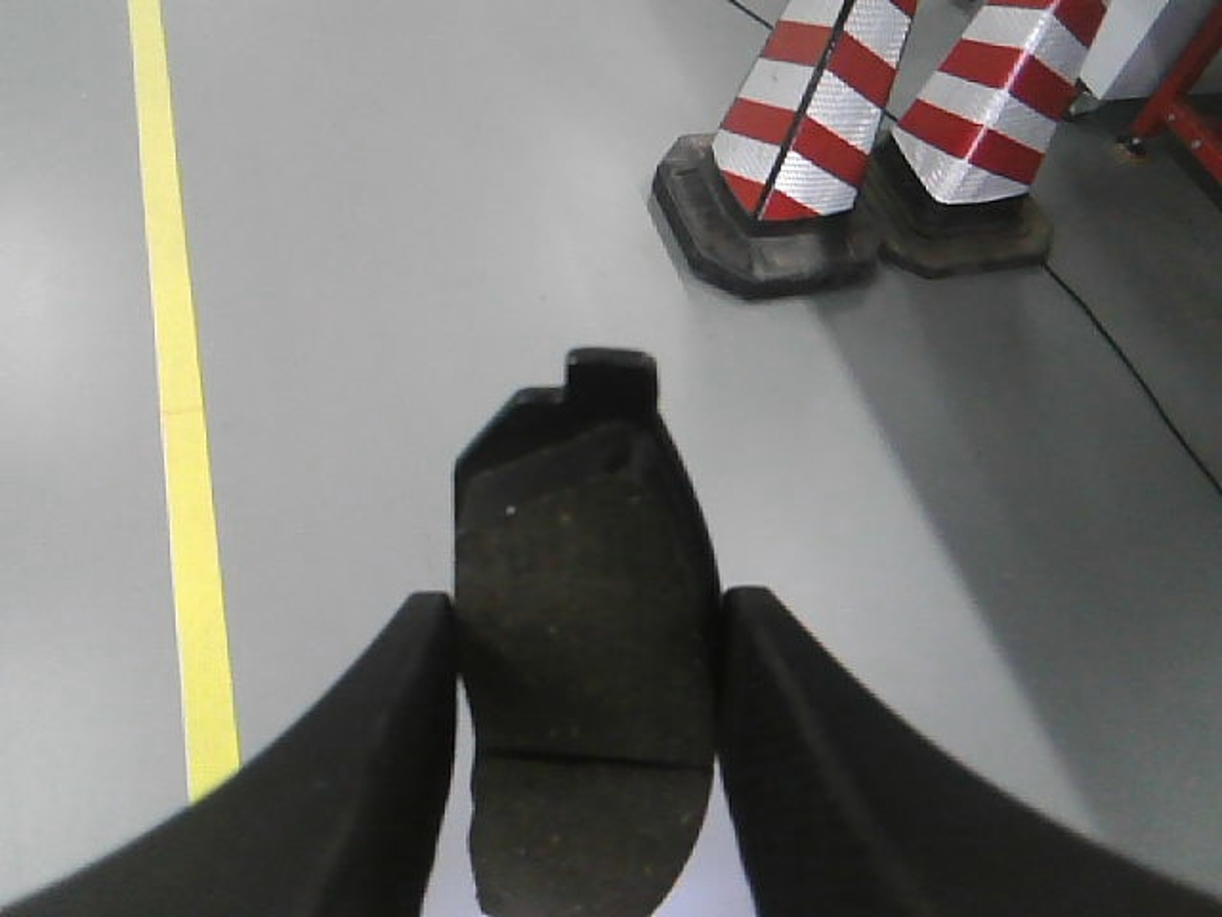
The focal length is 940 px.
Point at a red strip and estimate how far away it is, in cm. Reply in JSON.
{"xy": [961, 138], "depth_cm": 161.8}
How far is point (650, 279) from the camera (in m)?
1.595
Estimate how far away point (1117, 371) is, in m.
1.653
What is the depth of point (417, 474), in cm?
130.4
